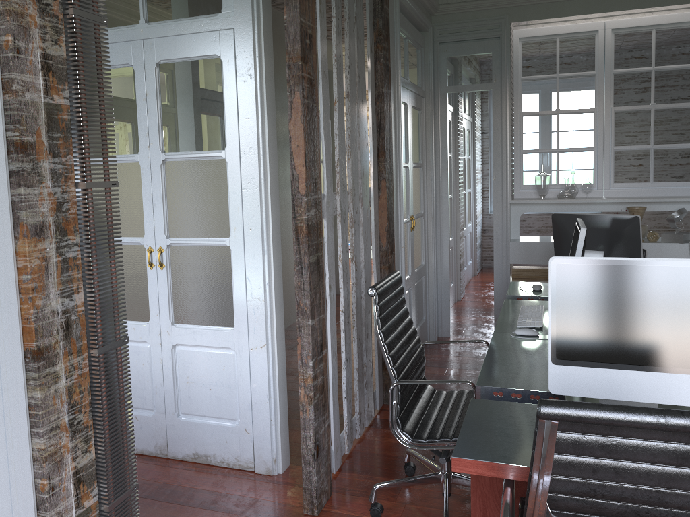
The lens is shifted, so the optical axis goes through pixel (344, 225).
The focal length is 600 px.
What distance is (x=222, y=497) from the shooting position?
9.11ft

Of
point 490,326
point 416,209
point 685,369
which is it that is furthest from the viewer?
point 490,326

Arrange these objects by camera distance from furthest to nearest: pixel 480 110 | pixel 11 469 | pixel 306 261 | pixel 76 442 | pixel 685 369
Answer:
1. pixel 480 110
2. pixel 306 261
3. pixel 685 369
4. pixel 76 442
5. pixel 11 469

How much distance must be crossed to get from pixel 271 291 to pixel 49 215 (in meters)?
1.64

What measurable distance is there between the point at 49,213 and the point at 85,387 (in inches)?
16.8

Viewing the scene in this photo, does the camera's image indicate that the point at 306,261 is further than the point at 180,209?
No

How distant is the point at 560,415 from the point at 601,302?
70 cm

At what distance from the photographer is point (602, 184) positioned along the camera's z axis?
5.06 m

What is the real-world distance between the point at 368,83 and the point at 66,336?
8.30ft

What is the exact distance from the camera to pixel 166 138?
9.85 feet

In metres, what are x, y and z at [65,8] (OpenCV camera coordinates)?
(-0.64, -0.50, 1.36)

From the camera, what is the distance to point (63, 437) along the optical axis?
1358mm

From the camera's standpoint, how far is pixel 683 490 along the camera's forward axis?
1.19 m

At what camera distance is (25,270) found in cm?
127

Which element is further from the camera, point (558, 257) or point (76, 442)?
point (558, 257)

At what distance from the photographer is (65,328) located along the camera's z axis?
1.37 meters

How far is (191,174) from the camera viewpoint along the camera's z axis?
9.76 feet

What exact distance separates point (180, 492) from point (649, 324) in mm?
2224

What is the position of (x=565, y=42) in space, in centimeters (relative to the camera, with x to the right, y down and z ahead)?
(188, -155, 507)

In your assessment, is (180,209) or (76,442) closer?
(76,442)

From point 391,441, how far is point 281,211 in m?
2.85

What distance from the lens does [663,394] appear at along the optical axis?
1711mm

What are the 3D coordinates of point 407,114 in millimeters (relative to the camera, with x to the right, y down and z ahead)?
(463, -826, 4435)
